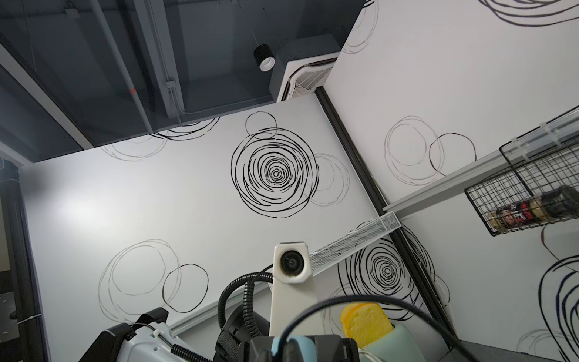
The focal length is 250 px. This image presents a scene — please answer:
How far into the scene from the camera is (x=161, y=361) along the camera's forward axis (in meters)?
0.318

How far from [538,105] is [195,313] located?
0.844 meters

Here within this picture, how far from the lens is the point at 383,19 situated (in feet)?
2.341

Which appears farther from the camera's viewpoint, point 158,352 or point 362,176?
point 362,176

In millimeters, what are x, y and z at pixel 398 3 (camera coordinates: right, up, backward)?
(285, 432, -666)

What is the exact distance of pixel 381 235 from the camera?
777 millimetres

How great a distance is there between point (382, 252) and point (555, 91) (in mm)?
549

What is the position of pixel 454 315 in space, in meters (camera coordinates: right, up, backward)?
(0.485, -0.369, -0.731)

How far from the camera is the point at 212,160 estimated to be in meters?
0.794

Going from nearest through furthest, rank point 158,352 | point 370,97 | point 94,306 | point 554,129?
point 158,352 → point 554,129 → point 94,306 → point 370,97

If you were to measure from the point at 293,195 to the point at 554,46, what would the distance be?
63.9cm

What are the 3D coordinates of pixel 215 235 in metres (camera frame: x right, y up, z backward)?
(-0.220, -0.150, -0.725)

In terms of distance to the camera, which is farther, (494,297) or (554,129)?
(494,297)

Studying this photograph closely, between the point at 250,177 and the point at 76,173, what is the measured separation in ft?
1.600

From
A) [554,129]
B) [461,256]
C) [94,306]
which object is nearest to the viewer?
[554,129]

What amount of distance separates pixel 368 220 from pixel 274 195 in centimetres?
33.0

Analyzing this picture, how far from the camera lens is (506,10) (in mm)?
481

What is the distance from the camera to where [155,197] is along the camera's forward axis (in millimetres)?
717

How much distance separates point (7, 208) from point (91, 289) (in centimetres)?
28.1

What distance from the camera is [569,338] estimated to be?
51.1 cm

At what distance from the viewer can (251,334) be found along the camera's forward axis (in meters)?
0.294

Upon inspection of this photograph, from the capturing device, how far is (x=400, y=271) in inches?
32.13

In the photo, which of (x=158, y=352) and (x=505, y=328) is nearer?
(x=158, y=352)
